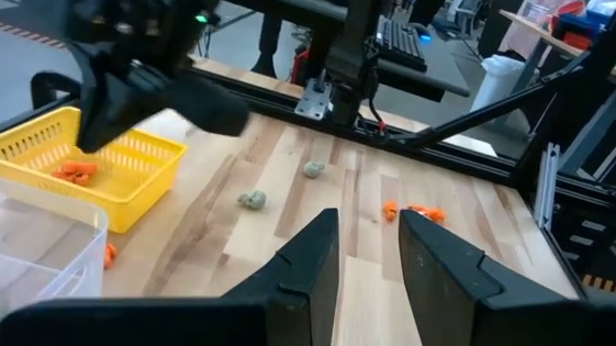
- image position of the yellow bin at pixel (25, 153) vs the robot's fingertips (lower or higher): Higher
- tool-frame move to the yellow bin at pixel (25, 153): Left by 33cm, then down by 6cm, then forward by 25cm
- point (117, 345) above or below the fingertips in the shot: Below
